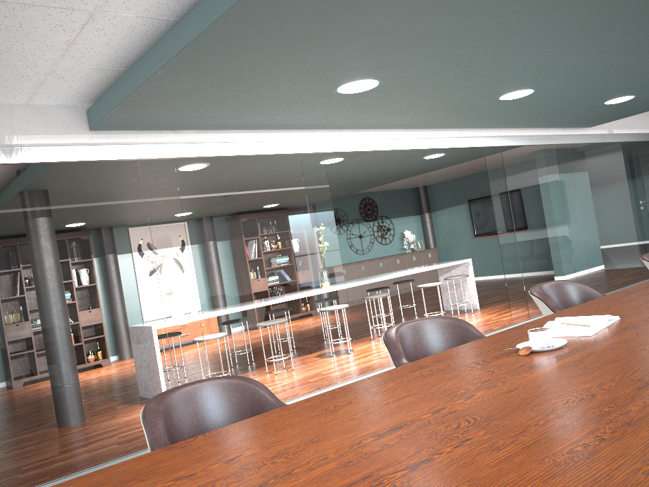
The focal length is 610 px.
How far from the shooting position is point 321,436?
51.3 inches

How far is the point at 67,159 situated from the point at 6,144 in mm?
339

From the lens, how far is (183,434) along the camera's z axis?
1.80 metres

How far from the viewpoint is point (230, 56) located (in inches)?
109

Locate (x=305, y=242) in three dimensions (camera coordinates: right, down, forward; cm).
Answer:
(-15, -1, 462)

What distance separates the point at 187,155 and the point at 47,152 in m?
0.88

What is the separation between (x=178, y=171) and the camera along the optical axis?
4058 mm

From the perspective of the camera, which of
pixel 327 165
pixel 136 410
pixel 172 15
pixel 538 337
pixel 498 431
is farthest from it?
pixel 327 165

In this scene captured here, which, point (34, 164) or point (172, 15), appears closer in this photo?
point (172, 15)

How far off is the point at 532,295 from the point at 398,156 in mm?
4143

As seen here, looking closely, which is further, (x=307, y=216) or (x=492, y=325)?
(x=492, y=325)

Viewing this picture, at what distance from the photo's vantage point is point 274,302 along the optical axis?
4.39m

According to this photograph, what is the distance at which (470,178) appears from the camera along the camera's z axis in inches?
506

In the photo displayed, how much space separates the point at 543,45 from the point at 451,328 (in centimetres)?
184

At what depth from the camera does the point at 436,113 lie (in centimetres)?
480

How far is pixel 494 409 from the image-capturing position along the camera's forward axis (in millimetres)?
1294

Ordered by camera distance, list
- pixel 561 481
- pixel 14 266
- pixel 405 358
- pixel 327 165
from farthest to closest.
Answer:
pixel 327 165 > pixel 14 266 > pixel 405 358 > pixel 561 481

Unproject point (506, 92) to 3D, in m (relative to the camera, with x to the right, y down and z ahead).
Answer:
(1.33, -1.10, 4.46)

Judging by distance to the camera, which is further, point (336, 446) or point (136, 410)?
point (136, 410)

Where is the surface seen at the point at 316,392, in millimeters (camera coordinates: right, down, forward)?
(-56, 1099, 4513)

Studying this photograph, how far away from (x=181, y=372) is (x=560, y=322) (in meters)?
2.60

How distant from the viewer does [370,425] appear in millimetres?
1325

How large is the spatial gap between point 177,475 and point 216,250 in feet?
9.90
